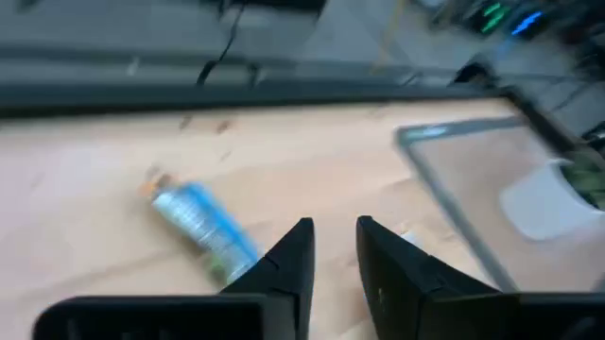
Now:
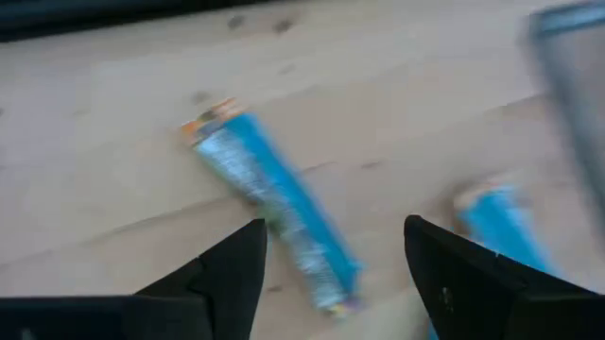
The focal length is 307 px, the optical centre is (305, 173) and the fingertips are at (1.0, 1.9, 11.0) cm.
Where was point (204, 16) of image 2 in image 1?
[161, 116]
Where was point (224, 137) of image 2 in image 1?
[178, 193]
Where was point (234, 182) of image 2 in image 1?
[187, 230]
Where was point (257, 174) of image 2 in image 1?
[205, 221]
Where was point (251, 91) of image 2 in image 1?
[199, 167]
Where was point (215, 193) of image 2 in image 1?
[163, 247]
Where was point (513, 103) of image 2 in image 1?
[396, 182]
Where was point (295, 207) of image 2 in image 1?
[238, 246]
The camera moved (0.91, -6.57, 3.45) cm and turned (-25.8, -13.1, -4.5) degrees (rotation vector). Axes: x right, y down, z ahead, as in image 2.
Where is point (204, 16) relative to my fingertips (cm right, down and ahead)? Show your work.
Same point in image 1: (161, 116)
Lens distortion: small
Without the rotation = (161, 116) rotated by (25.8, 13.1, 4.5) degrees = (231, -51)
Disparity in y = -51 - 16 = -67 px
Pixels from centre = -51 - 173 = -224 px
Depth = (focal length * move down - pixels from centre * move ahead) / disparity = (307 * (-6.57) - (-224) * 3.45) / (-67) = (-2016.99 - (-772.8)) / (-67) = -1244.19 / (-67) = 18.6 cm
Right of the camera = (x - centre x) * depth / focal length = (204 - 305) * 18.6 / 307 = -6.1 cm
Down from the camera = (y - centre y) * depth / focal length = (16 - 173) * 18.6 / 307 = -9.5 cm
From the fingertips = (right, down, depth) - fingertips = (-6.1, -9.5, 18.6) - (1.0, 1.9, 11.0) = (-7.1, -11.4, 7.6) cm
Would the fingertips close on that exact spot? no
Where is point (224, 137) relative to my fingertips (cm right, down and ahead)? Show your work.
Same point in image 1: (178, 193)
Lens distortion: small
Without the rotation = (178, 193) rotated by (25.8, 13.1, 4.5) degrees = (253, 44)
Disparity in y = 44 - 137 = -93 px
Pixels from centre = 44 - 173 = -129 px
Depth = (focal length * move down - pixels from centre * move ahead) / disparity = (307 * (-6.57) - (-129) * 3.45) / (-93) = (-2016.99 - (-445.05)) / (-93) = -1571.94 / (-93) = 16.9 cm
Right of the camera = (x - centre x) * depth / focal length = (224 - 305) * 16.9 / 307 = -4.5 cm
Down from the camera = (y - centre y) * depth / focal length = (137 - 173) * 16.9 / 307 = -2.0 cm
From the fingertips = (right, down, depth) - fingertips = (-4.5, -2.0, 16.9) - (1.0, 1.9, 11.0) = (-5.5, -3.9, 5.9) cm
Would the fingertips close on that exact spot? no
